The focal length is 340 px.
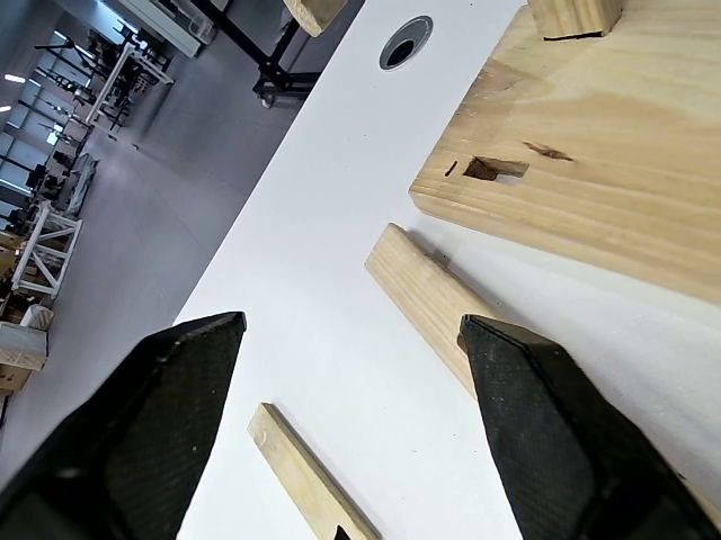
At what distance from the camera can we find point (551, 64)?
18.3 cm

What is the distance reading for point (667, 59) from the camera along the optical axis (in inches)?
5.74

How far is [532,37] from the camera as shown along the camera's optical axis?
19.7 cm

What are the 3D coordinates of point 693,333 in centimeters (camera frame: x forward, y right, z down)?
(13.4, 13.1, 1.5)

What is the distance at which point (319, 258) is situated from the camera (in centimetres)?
30.3

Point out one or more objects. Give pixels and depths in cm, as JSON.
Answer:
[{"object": "thin stick", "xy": [304, 478], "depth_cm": 21.7}]

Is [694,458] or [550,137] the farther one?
[550,137]

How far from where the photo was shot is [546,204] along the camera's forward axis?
0.16 metres

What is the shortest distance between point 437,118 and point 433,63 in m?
0.07

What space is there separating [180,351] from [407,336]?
0.542ft

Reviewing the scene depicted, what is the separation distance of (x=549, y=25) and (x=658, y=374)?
0.18 metres

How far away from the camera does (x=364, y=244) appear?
27.2 cm

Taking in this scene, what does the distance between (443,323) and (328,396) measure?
107 millimetres

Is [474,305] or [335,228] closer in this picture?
[474,305]

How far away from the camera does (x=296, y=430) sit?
249 mm

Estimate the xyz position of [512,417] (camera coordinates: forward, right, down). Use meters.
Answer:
(0.072, 0.032, 0.026)

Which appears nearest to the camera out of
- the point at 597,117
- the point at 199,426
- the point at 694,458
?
the point at 199,426

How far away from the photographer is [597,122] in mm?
157
